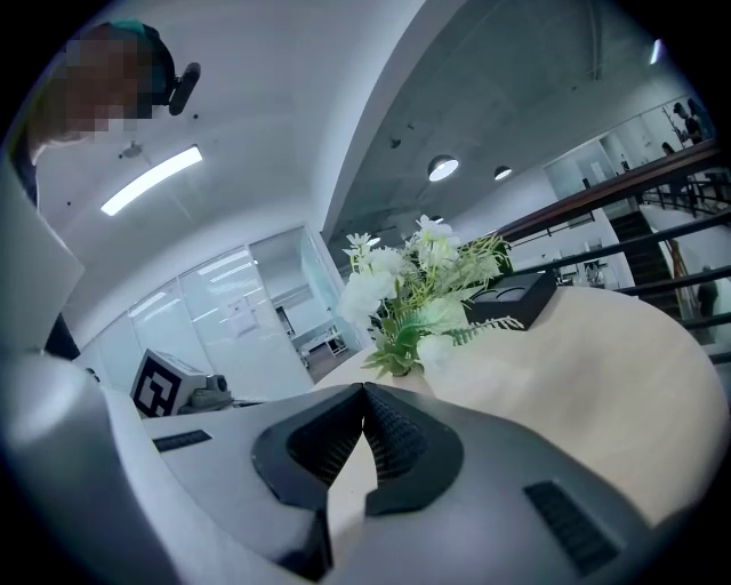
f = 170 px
The actual distance between the point at (290, 352) and the point at (255, 253) is close to 1.54 metres.
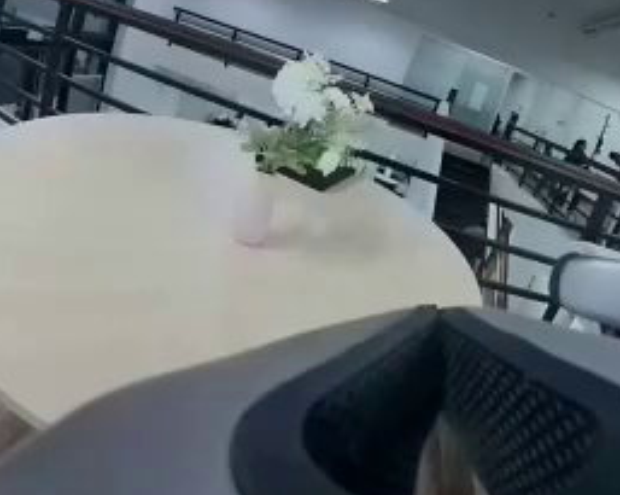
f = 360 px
The actual distance between the point at (196, 344) and the point at (208, 8) is close to 6.58 metres.
